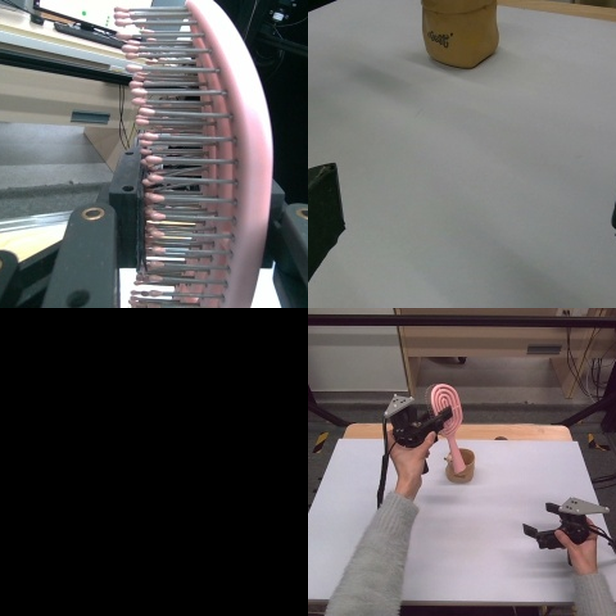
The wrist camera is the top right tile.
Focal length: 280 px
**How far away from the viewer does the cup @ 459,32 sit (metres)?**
0.272

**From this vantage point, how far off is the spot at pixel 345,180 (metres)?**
0.207

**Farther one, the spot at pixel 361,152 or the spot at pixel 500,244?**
spot at pixel 361,152

